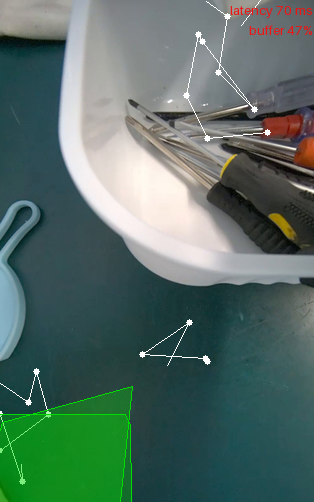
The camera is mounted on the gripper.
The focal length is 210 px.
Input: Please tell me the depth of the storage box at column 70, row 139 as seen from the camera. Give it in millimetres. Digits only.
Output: 78
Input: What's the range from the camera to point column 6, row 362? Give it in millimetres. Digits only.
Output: 168
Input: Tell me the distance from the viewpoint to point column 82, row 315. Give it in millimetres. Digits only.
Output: 170
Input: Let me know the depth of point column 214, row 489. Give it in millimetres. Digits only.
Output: 134
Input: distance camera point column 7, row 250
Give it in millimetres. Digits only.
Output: 183
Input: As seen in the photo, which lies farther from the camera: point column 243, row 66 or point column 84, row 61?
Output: point column 243, row 66
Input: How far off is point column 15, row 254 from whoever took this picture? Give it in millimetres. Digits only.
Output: 187
